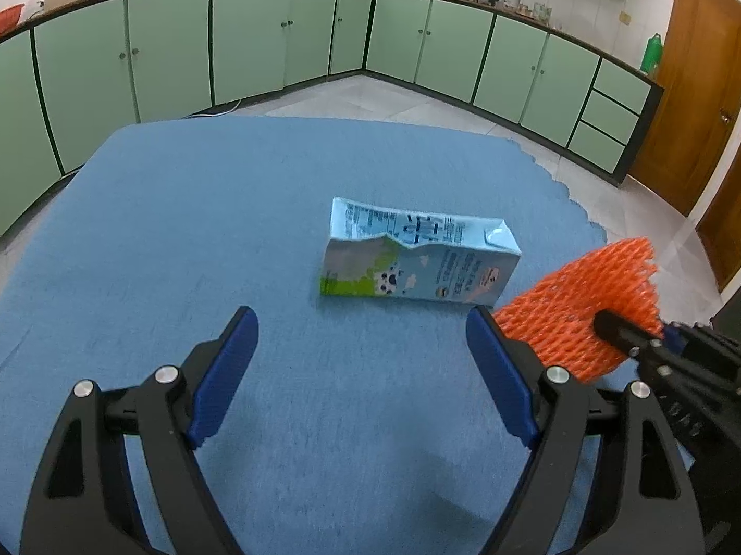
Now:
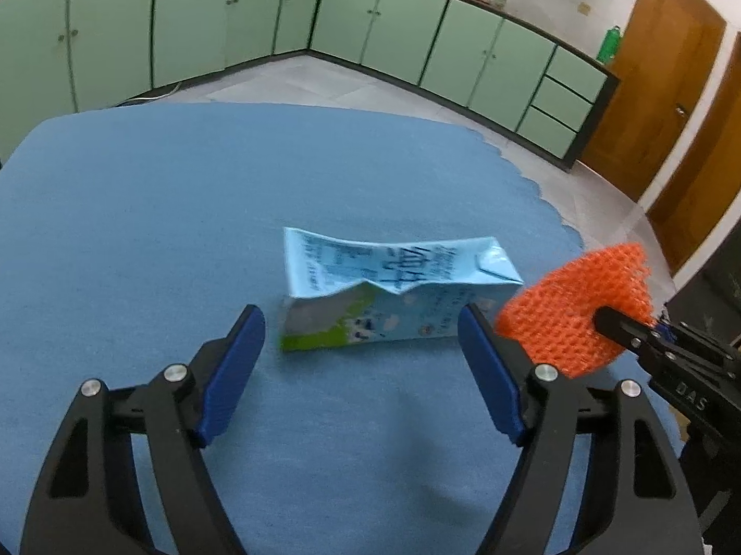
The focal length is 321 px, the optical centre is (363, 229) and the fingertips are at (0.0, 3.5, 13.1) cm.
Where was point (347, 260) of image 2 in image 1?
[376, 222]
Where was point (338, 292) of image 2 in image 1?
[365, 240]
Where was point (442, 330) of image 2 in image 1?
[455, 295]
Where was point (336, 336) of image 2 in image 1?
[366, 286]
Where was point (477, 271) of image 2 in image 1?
[483, 243]
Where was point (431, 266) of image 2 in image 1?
[443, 234]
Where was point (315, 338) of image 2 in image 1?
[348, 284]
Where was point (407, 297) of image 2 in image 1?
[423, 257]
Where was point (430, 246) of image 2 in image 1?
[443, 217]
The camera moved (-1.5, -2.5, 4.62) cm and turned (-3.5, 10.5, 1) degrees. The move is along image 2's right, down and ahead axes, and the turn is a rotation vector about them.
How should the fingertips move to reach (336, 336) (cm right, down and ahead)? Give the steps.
Same point in image 1: (366, 286)
Lens distortion: small
With the camera's turn undone = (366, 286) rotated by (3.5, -10.5, -1) degrees = (308, 267)
Disparity in y = 267 - 336 = -69 px
Pixels from centre = 267 - 229 = 38 px
Depth = (focal length * move down - pixels from centre * move ahead) / disparity = (321 * (-2.5) - 38 * 4.62) / (-69) = (-802.5 - 175.56) / (-69) = -978.06 / (-69) = 14.2 cm
Right of the camera ~ -1.2 cm
Down from the camera ~ 4.9 cm
Offset = (right, down, depth) - fingertips = (-1.2, 4.9, 14.2) - (0.0, 3.5, 13.1) = (-1.2, 1.4, 1.1) cm
Would closing now pinch that exact spot? maybe
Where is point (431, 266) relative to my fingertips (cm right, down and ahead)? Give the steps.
Same point in image 1: (443, 234)
Lens distortion: small
With the camera's turn undone = (443, 234) rotated by (3.5, -10.5, -1) degrees = (383, 214)
Disparity in y = 214 - 266 = -52 px
Pixels from centre = 214 - 229 = -15 px
Depth = (focal length * move down - pixels from centre * move ahead) / disparity = (321 * (-2.5) - (-15) * 4.62) / (-52) = (-802.5 - (-69.3)) / (-52) = -733.2 / (-52) = 14.1 cm
Right of the camera = (x - centre x) * depth / focal length = (431 - 363) * 14.1 / 321 = 3.0 cm
Down from the camera = (y - centre y) * depth / focal length = (266 - 229) * 14.1 / 321 = 1.6 cm
Offset = (right, down, depth) - fingertips = (3.0, 1.6, 14.1) - (0.0, 3.5, 13.1) = (3.0, -1.9, 1.0) cm
Would closing now pinch that exact spot? maybe
